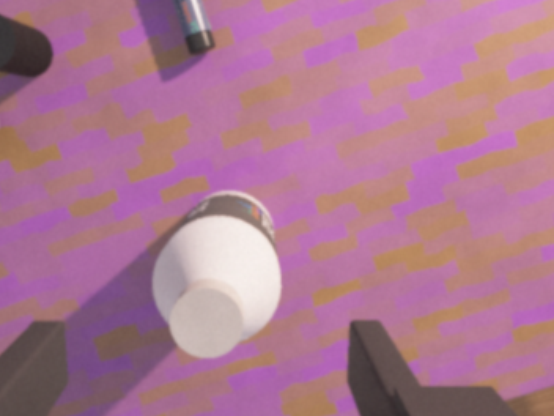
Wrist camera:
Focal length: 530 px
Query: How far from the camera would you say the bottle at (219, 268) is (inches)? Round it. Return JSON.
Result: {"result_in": 9}
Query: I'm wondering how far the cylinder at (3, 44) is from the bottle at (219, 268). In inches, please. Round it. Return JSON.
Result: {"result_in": 7}
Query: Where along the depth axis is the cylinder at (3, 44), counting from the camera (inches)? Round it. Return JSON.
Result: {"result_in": 12}
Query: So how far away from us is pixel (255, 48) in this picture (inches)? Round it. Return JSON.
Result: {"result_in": 14}
